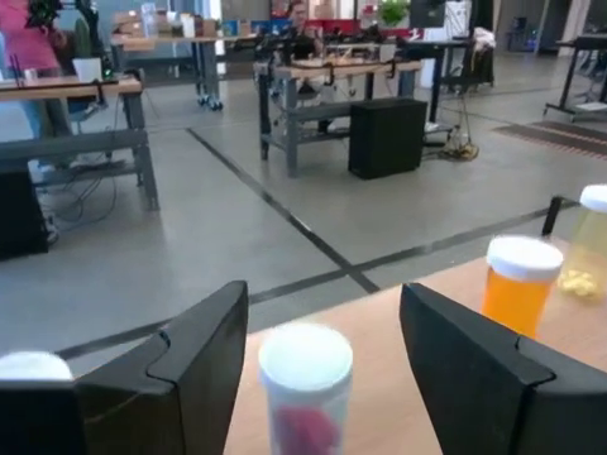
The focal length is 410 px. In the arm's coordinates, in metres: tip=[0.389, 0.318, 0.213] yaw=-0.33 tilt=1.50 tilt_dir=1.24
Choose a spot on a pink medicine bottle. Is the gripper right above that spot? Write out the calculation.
Pink medicine bottle: at (305, 386)
Spot straight below the gripper: (331, 343)
Gap right in the image ≈ -0.007 m
Gap up in the image ≈ -0.013 m
Image right, in the arm's axes = (cos(yaw), sin(yaw)) = (cos(-0.33), sin(-0.33)) = (0.946, -0.324)
Image up, in the arm's axes = (-sin(yaw), cos(yaw)) = (0.324, 0.946)
Move = gap right × image right + gap up × image up = -0.007 × (0.946, -0.324) + (-0.013) × (0.324, 0.946) = (-0.011, -0.010) m
Target = tip + move = (0.389, 0.318) + (-0.011, -0.010) = (0.378, 0.308) m
Distance to move = √((-0.011)² + (-0.010)²) = 0.015 m
Lined up (within 0.02 m)? 0.015 < 0.02, so yes
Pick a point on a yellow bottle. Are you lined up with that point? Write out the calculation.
Yellow bottle: at (600, 240)
Spot straight below the gripper: (331, 343)
Gap right in the image ≈ 0.154 m
Gap up in the image ≈ 0.106 m
Image right, in the arm's axes = (cos(yaw), sin(yaw)) = (cos(-0.33), sin(-0.33)) = (0.946, -0.324)
Image up, in the arm's axes = (-sin(yaw), cos(yaw)) = (0.324, 0.946)
Move = gap right × image right + gap up × image up = 0.154 × (0.946, -0.324) + 0.106 × (0.324, 0.946) = (0.180, 0.050) m
Target = tip + move = (0.389, 0.318) + (0.180, 0.050) = (0.569, 0.368) m
Distance to move = √(0.180² + 0.050²) = 0.187 m
Lined up (within 0.02 m)? 0.187 ≥ 0.02, so no
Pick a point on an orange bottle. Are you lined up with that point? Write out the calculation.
Orange bottle: at (519, 286)
Spot straight below the gripper: (331, 343)
Gap right in the image ≈ 0.076 m
Gap up in the image ≈ 0.042 m
Image right, in the arm's axes = (cos(yaw), sin(yaw)) = (cos(-0.33), sin(-0.33)) = (0.946, -0.324)
Image up, in the arm's axes = (-sin(yaw), cos(yaw)) = (0.324, 0.946)
Move = gap right × image right + gap up × image up = 0.076 × (0.946, -0.324) + 0.042 × (0.324, 0.946) = (0.086, 0.015) m
Target = tip + move = (0.389, 0.318) + (0.086, 0.015) = (0.475, 0.333) m
Distance to move = √(0.086² + 0.015²) = 0.087 m
Lined up (within 0.02 m)? 0.087 ≥ 0.02, so no
